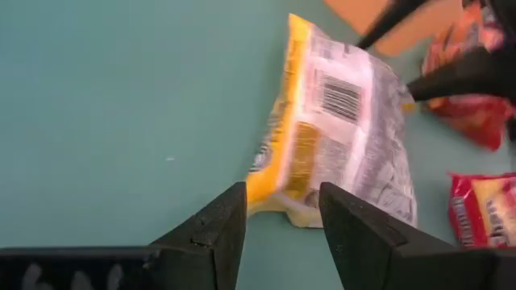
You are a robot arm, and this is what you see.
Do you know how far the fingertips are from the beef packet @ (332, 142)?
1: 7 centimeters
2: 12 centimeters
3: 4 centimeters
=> 3
